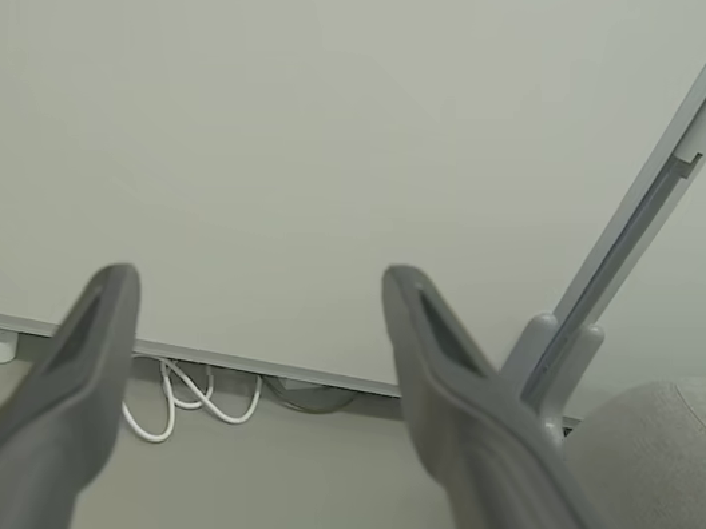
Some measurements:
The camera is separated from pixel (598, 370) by 1011 mm.
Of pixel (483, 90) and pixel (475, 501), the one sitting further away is pixel (483, 90).
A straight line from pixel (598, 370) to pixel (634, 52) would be 477 mm long.
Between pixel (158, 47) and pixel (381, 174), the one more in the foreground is pixel (158, 47).
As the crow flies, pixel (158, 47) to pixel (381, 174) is 284 mm.
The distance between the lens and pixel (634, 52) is 742 mm.
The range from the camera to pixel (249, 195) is 736 mm.
